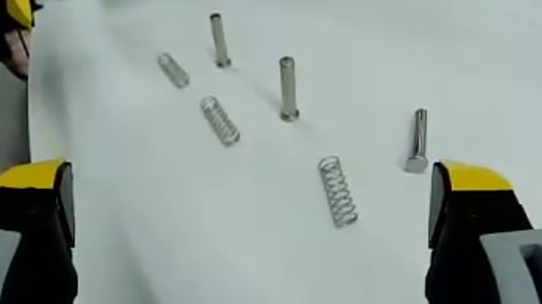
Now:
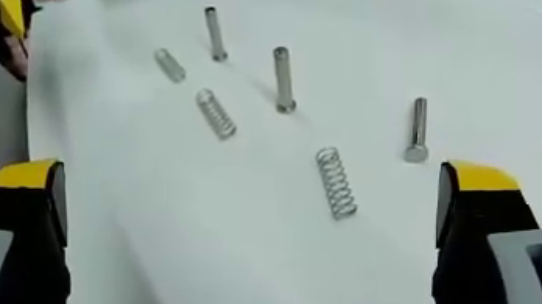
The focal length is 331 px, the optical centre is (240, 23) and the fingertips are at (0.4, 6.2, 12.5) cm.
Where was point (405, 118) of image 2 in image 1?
[406, 128]
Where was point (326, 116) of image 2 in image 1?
[329, 124]
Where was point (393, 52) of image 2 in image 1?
[395, 62]
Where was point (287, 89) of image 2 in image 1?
[291, 98]
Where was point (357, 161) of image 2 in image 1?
[360, 169]
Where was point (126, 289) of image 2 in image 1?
[128, 289]
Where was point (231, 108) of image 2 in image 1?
[234, 115]
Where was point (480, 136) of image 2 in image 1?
[477, 146]
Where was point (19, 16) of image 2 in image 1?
[26, 5]
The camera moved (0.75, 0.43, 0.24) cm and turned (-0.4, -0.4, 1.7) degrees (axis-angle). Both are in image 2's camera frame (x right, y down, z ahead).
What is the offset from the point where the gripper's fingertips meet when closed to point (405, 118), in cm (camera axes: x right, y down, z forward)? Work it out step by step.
Match in image 1: (406, 128)
Lens distortion: too large to triangulate
Depth by eye ≈ 23.2 cm
Right of the camera ≈ 13.1 cm
Down from the camera ≈ 7.5 cm
From the fingertips = (right, down, depth) − fingertips = (13.1, 7.5, 23.2) − (0.4, 6.2, 12.5) = (12.7, 1.3, 10.7) cm
Between the fingers? no
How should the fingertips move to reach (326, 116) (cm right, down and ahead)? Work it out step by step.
Match in image 1: (329, 124)
Lens distortion: small
With the camera's turn undone = (329, 124) rotated by (0.4, 0.4, -1.7) degrees = (334, 119)
Disparity in x = 334 − 326 = 8 px, too small to triangulate
Depth by eye ≈ 25.2 cm
Right of the camera ≈ 6.9 cm
Down from the camera ≈ 7.4 cm
From the fingertips = (right, down, depth) − fingertips = (6.9, 7.4, 25.2) − (0.4, 6.2, 12.5) = (6.5, 1.2, 12.7) cm
Between the fingers? no
